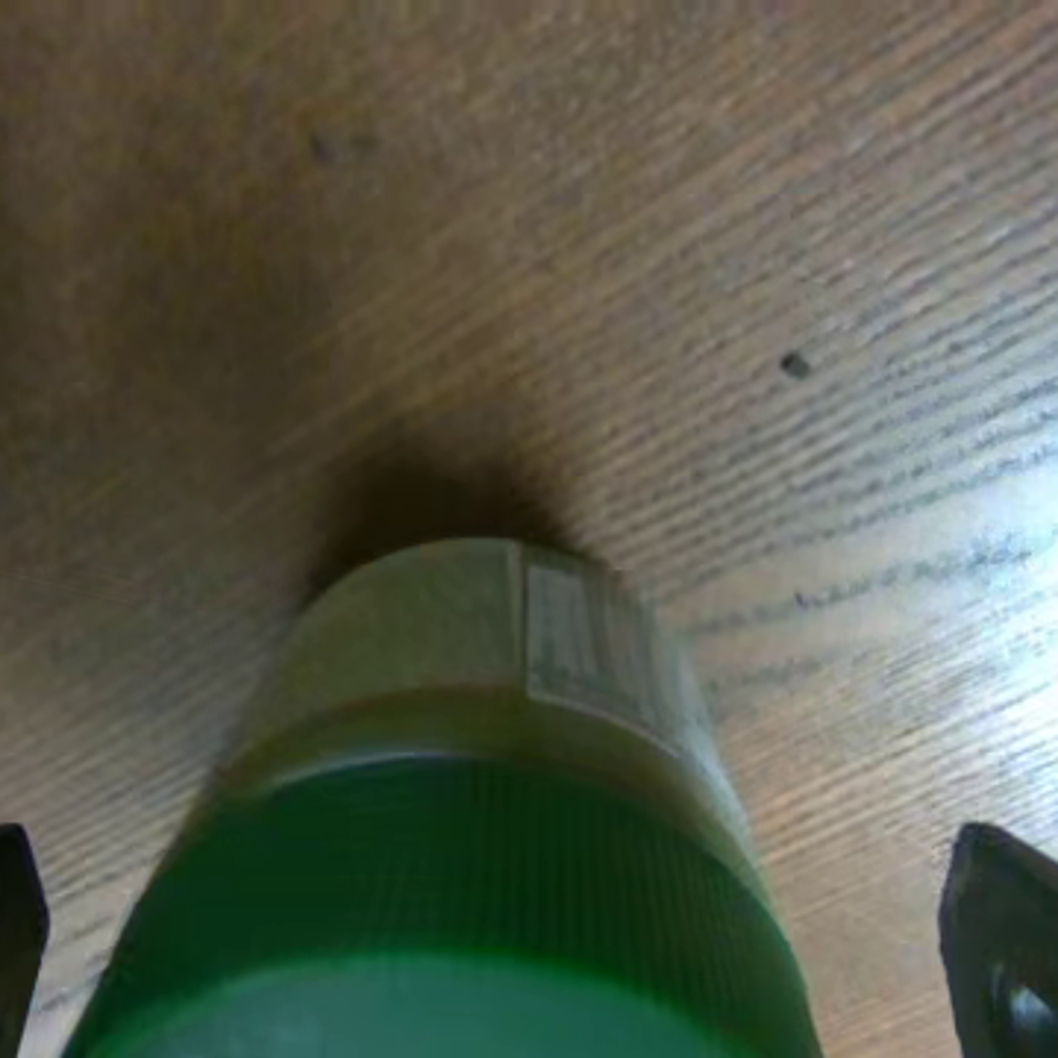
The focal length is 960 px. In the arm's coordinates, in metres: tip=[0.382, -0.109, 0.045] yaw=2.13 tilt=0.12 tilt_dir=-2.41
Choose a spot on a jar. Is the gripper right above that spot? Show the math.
Jar: pixel (480, 794)
Spot straight below the gripper: (508, 647)
Gap right in the picture ≈ -0.001 m
Gap up in the picture ≈ 0.017 m, after correcting for the viewing angle (in raw pixels, the point is below the landing spot)
Picture right, in the arm's axes = (cos(yaw), sin(yaw)) = (cos(2.13), sin(2.13)) = (-0.531, 0.848)
Picture up, in the arm's axes = (-sin(yaw), cos(yaw)) = (-0.848, -0.531)
Move = gap right × picture right + gap up × picture up = -0.001 × (-0.531, 0.848) + 0.017 × (-0.848, -0.531) = (-0.014, -0.010) m
New position = tip + move = (0.382, -0.109) + (-0.014, -0.010) = (0.368, -0.119) m
Distance to move = √((-0.014)² + (-0.010)²) = 0.017 m
Lined up (within 0.02 m)? 0.017 < 0.02, so yes
